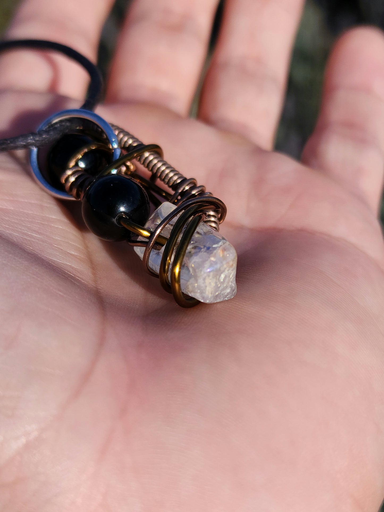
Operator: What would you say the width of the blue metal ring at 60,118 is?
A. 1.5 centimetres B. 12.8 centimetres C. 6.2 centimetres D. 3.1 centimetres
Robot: A
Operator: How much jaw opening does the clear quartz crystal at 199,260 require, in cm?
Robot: 0.9 centimetres
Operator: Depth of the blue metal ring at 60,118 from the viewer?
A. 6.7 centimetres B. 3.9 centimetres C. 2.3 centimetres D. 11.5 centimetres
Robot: D
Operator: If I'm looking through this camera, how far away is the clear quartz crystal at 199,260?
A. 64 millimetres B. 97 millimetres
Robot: B
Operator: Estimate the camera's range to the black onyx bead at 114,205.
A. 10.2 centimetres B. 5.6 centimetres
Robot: A
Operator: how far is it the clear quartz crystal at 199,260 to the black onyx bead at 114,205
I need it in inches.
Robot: 0.6 inches
